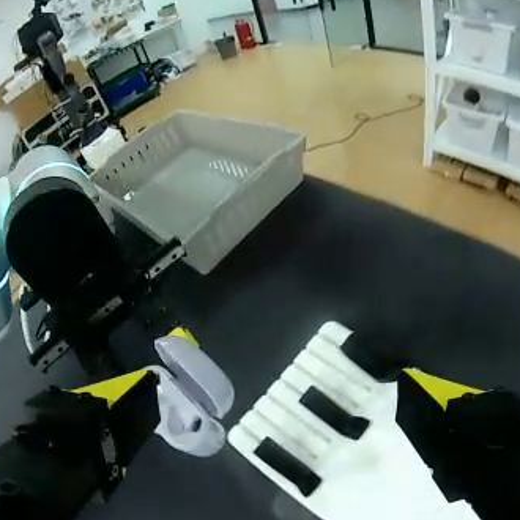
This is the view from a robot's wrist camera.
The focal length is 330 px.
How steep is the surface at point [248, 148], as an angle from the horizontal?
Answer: Approx. 80 deg.
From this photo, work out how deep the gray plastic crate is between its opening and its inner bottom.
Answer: Approx. 7.9 centimeters.
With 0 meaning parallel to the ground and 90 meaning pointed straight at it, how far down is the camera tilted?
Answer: Approx. 47 deg.
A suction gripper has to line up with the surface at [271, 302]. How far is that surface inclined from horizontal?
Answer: Approx. 0 deg.
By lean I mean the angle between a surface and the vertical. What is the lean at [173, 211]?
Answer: Approx. 87 deg.
